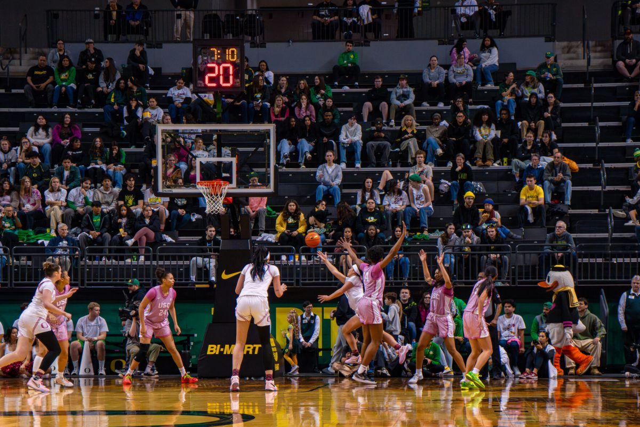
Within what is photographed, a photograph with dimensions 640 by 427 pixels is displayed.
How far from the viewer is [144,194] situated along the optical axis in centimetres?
2291

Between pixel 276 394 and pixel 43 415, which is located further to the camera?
pixel 276 394

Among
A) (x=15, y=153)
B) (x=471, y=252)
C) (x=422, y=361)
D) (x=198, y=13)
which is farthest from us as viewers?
(x=198, y=13)

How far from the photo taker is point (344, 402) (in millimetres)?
11828

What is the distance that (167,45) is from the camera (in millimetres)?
29000

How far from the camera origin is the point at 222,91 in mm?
15828

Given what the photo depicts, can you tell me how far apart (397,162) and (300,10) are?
8.66 meters

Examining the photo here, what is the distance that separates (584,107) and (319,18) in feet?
29.5

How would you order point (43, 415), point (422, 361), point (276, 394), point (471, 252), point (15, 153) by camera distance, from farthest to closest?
point (15, 153) → point (471, 252) → point (422, 361) → point (276, 394) → point (43, 415)

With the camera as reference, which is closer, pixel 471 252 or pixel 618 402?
pixel 618 402

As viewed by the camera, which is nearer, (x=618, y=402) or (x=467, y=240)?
(x=618, y=402)

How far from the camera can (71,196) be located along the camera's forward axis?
73.9 ft

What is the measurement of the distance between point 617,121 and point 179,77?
44.0 feet

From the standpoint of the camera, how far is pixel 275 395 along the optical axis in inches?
501

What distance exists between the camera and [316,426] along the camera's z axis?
380 inches

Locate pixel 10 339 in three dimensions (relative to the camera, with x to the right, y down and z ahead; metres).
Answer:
(-6.26, 2.54, 18.12)

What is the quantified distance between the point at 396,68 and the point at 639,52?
741 centimetres

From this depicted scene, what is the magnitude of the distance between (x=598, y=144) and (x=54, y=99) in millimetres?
16041

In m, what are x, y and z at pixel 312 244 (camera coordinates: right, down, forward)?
(-0.16, 0.62, 18.25)

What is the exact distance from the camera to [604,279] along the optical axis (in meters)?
19.1

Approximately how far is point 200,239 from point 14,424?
10.9m

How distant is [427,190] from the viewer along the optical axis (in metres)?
21.8

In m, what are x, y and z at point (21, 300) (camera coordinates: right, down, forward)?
(-6.55, 1.90, 19.64)
